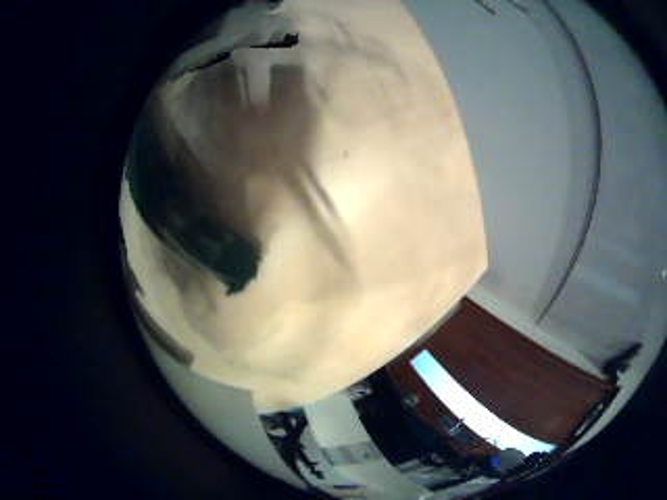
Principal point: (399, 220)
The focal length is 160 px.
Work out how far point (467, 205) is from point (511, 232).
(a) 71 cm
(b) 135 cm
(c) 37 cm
a
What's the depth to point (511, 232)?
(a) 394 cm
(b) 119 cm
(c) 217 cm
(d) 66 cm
d
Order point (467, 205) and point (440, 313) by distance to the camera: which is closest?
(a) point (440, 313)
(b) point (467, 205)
b
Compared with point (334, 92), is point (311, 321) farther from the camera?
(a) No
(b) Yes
b
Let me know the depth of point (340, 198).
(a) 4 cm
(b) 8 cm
b
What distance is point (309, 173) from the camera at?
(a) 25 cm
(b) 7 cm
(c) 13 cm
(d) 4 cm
b
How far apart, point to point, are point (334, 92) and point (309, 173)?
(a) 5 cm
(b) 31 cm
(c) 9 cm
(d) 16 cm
a
